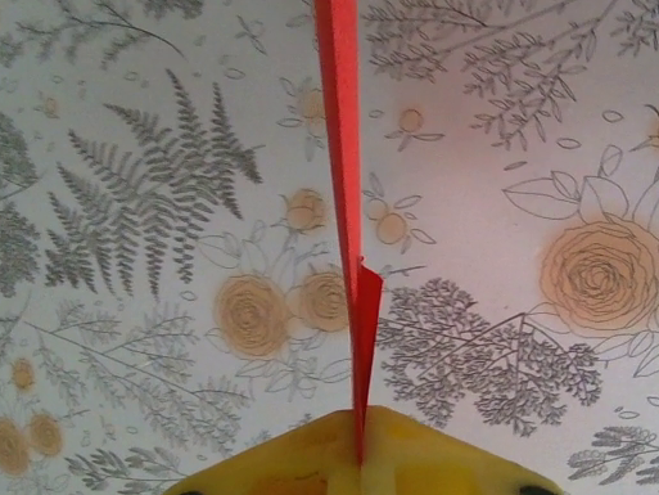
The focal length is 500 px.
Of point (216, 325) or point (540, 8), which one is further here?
point (216, 325)

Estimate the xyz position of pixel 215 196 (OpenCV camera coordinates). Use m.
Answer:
(-0.053, -0.024, 0.234)

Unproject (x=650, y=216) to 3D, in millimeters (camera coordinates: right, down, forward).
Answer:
(107, -10, 160)

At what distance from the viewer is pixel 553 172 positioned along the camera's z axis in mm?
172

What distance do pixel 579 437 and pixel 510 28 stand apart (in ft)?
0.490

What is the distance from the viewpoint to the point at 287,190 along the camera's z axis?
218 millimetres

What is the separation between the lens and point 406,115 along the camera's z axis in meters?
0.191

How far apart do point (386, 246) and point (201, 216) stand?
0.304ft

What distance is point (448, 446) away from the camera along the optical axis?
73mm

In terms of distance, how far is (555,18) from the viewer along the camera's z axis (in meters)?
0.166

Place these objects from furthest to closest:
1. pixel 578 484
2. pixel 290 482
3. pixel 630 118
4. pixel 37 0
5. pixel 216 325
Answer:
1. pixel 37 0
2. pixel 216 325
3. pixel 578 484
4. pixel 630 118
5. pixel 290 482

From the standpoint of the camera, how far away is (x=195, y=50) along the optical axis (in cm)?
22.9

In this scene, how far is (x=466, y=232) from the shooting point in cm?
18.7

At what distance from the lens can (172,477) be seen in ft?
0.878

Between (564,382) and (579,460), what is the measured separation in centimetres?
3.0

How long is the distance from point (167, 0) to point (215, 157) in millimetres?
76

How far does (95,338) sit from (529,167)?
239mm

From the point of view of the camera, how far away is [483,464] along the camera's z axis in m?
0.068

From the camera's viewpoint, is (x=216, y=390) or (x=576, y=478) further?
(x=216, y=390)

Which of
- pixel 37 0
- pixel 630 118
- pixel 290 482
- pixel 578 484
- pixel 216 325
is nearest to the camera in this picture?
pixel 290 482

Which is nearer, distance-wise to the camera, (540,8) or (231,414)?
(540,8)

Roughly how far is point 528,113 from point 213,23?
14.1cm

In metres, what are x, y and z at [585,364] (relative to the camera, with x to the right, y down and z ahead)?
(0.092, 0.042, 0.174)
